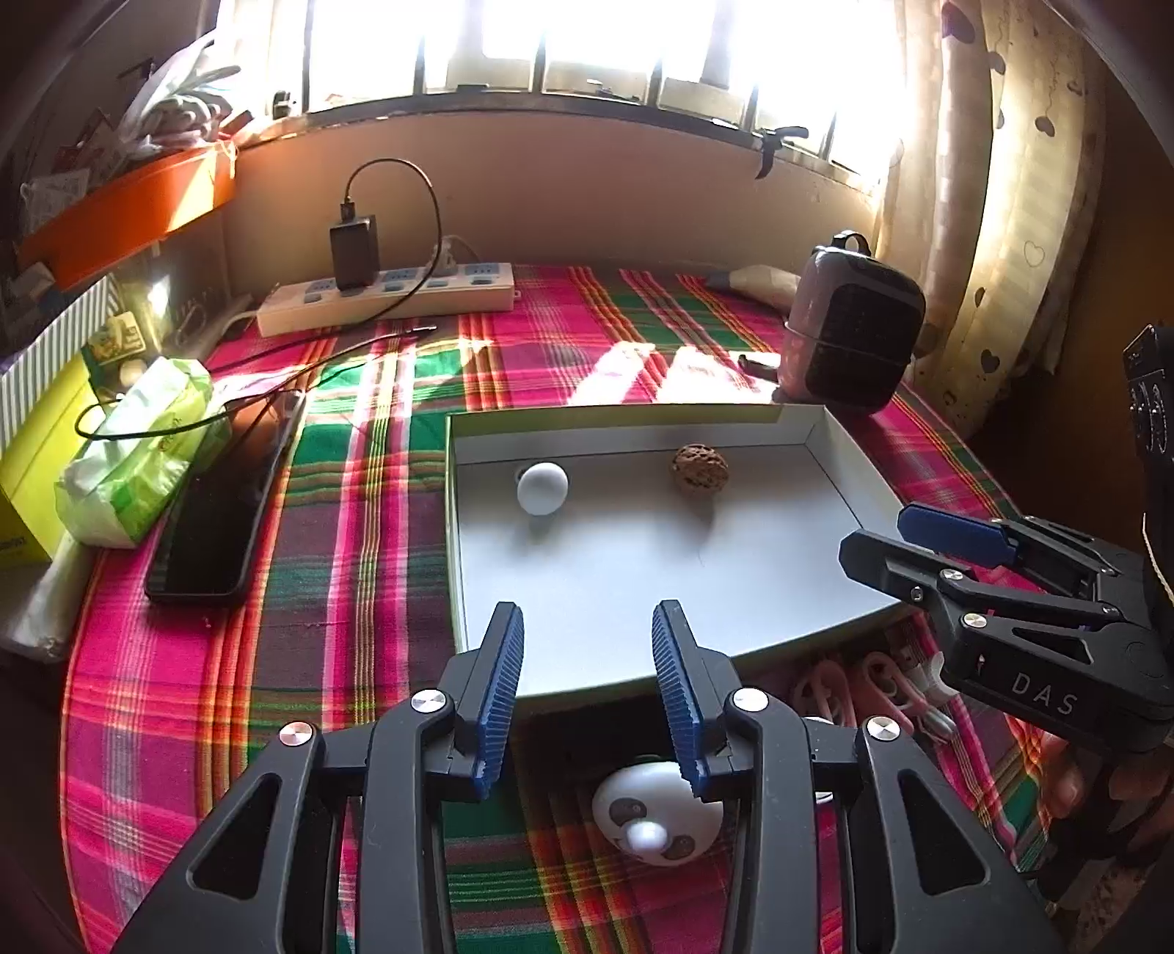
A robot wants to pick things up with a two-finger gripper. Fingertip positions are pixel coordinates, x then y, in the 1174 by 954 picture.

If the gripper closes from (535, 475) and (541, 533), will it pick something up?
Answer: Yes

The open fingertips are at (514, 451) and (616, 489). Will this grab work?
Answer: No

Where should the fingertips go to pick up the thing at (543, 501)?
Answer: [[479, 500], [604, 502]]

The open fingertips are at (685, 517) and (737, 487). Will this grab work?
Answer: No

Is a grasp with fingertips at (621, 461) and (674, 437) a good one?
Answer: No

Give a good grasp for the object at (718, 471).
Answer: [[657, 465], [727, 510]]

